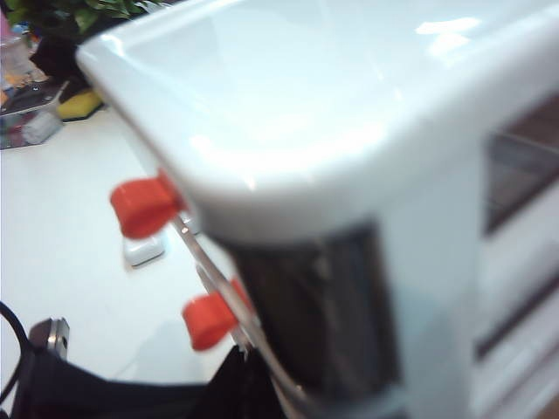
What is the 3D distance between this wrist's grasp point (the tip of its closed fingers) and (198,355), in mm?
257

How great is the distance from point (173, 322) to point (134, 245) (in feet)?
0.374

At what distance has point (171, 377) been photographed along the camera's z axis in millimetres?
321

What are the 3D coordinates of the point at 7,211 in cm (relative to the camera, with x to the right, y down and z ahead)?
(-42.3, 0.5, 60.9)

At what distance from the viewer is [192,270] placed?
0.410 m

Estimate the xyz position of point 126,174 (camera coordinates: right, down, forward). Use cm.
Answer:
(-24.2, -5.2, 60.9)

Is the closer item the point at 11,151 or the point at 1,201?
the point at 1,201

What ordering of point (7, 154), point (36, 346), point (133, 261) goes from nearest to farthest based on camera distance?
point (36, 346) < point (133, 261) < point (7, 154)

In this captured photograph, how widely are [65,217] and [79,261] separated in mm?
117

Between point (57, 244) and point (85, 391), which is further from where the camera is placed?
point (57, 244)

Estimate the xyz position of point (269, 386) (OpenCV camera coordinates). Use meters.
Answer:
(-0.003, 0.037, 0.082)

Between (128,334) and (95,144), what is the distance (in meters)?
0.474

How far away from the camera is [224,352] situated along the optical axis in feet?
1.070

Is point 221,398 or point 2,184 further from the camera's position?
point 2,184

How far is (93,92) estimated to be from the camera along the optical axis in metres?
0.886

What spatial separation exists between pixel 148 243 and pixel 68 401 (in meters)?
0.290

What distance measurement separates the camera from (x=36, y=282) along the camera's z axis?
457mm

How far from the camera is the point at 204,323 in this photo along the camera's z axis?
134mm

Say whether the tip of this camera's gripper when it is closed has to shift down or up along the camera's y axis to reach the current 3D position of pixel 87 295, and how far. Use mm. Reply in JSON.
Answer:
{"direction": "down", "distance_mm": 55}

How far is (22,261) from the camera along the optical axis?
0.497 m

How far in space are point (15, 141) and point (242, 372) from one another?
922mm

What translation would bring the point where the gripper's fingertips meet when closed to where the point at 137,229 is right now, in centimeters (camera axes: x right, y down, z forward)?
(-3.1, -3.2, 1.1)

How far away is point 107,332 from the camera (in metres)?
0.374

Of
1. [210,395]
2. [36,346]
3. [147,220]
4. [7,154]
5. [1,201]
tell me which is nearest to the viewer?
[210,395]

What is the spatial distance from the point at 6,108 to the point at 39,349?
2.993ft

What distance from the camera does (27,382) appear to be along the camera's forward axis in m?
0.155
